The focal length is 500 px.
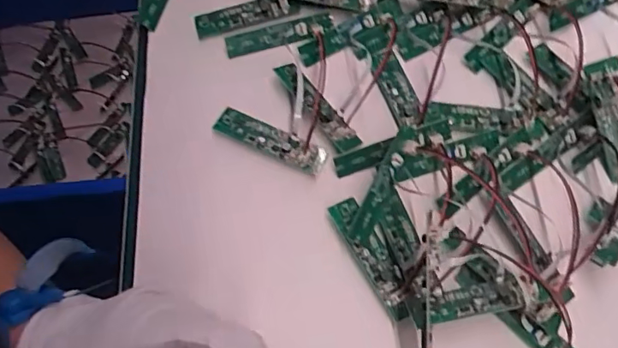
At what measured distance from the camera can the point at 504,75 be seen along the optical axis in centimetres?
37.0

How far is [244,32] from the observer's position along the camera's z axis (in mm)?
388

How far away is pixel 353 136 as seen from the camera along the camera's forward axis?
13.74 inches

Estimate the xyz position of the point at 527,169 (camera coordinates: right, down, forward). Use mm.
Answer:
(148, -3, 337)

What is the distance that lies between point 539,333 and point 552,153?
0.397 ft

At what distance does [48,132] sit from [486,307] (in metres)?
0.733

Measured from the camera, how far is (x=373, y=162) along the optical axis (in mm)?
345

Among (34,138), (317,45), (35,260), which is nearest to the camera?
(35,260)

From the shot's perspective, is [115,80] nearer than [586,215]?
No

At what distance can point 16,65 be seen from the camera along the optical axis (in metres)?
0.842

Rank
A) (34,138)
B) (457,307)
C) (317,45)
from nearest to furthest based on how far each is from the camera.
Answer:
(457,307)
(317,45)
(34,138)

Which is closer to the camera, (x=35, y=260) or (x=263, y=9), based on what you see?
(x=35, y=260)

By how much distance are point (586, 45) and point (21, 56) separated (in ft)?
2.752

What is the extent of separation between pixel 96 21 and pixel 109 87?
130 millimetres

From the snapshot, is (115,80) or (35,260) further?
(115,80)

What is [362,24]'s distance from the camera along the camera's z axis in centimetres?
38.3

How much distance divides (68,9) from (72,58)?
0.295 feet

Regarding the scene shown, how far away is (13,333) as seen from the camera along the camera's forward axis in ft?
0.972

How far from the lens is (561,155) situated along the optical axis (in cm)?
34.5

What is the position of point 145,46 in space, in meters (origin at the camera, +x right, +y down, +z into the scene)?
(-0.130, -0.101, 0.395)

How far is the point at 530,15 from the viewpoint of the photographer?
391 millimetres

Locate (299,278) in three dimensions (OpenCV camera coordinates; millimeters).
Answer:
(-7, 72, 346)

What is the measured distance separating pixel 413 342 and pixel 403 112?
6.15 inches
